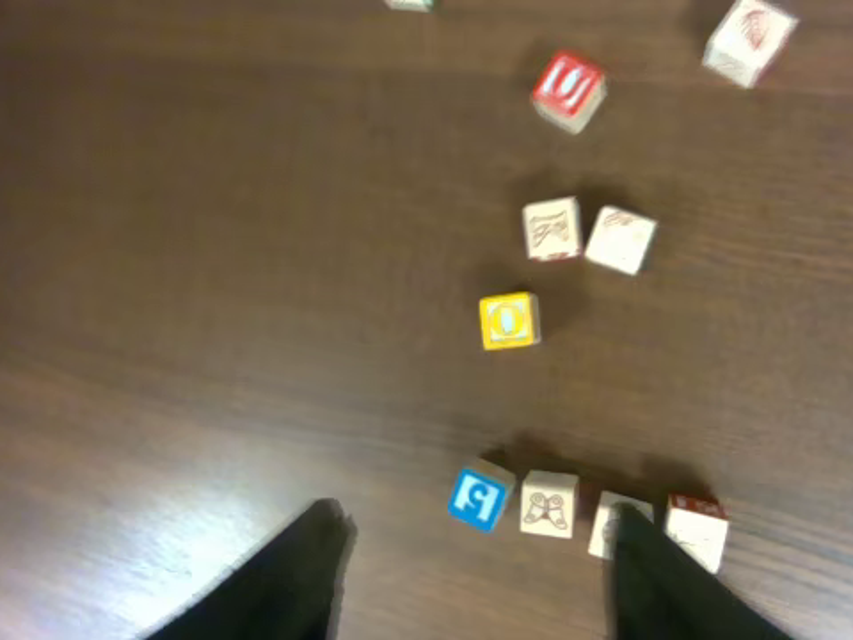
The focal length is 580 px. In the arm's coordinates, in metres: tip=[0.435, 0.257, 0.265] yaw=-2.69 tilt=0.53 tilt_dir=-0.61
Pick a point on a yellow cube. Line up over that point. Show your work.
Yellow cube: pixel (509, 312)
Where the gripper would land: (595, 387)
Error right in the image ≈ -0.048 m
Error up in the image ≈ 0.045 m
Image right, in the arm's axes = (cos(yaw), sin(yaw)) = (cos(-2.69), sin(-2.69)) = (-0.900, -0.436)
Image up, in the arm's axes = (-sin(yaw), cos(yaw)) = (0.436, -0.900)
Move = error right * image right + error up * image up = -0.048 * (-0.900, -0.436) + 0.045 * (0.436, -0.900) = (0.063, -0.020) m
New position = tip + move = (0.435, 0.257) + (0.063, -0.020) = (0.498, 0.237) m
Length of the move = sqrt(0.063^2 + (-0.020)^2) = 0.066 m
Lined up to begin with (within 0.02 m)? 0.066 >= 0.02, so no
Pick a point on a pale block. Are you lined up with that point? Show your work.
Pale block: pixel (550, 489)
Where the gripper would land: (595, 387)
Error right in the image ≈ -0.024 m
Error up in the image ≈ -0.056 m
Image right, in the arm's axes = (cos(yaw), sin(yaw)) = (cos(-2.69), sin(-2.69)) = (-0.900, -0.436)
Image up, in the arm's axes = (-sin(yaw), cos(yaw)) = (0.436, -0.900)
Move = error right * image right + error up * image up = -0.024 * (-0.900, -0.436) + (-0.056) * (0.436, -0.900) = (-0.003, 0.061) m
New position = tip + move = (0.435, 0.257) + (-0.003, 0.061) = (0.432, 0.318) m
Length of the move = sqrt((-0.003)^2 + 0.061^2) = 0.061 m
Lined up (within 0.02 m)? 0.061 >= 0.02, so no
